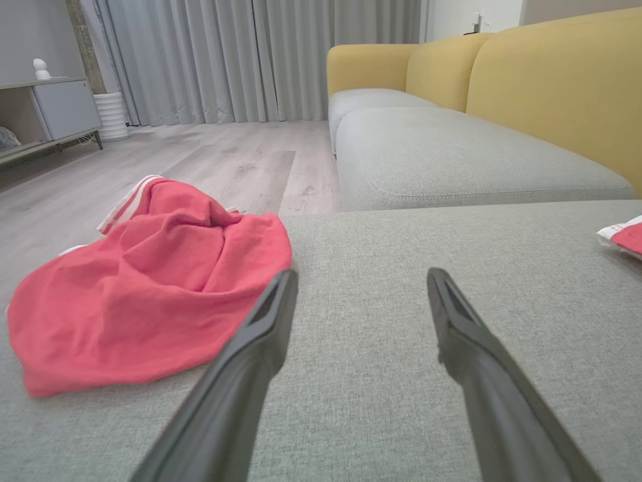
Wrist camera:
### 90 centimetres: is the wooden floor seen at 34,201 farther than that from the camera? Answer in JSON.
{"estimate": true}

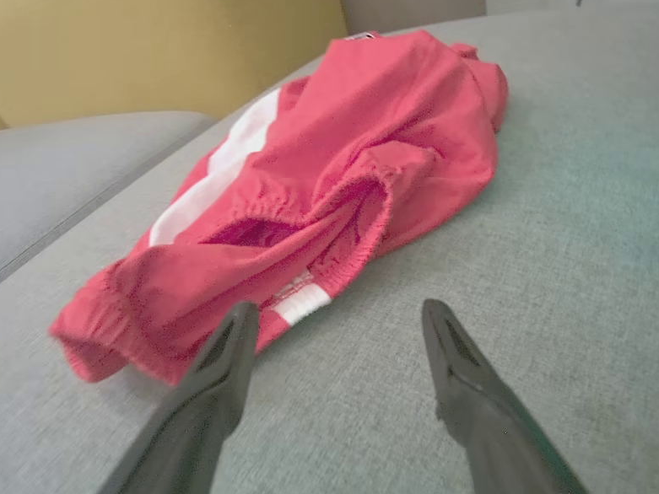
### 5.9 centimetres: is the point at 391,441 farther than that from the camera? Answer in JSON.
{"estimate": true}

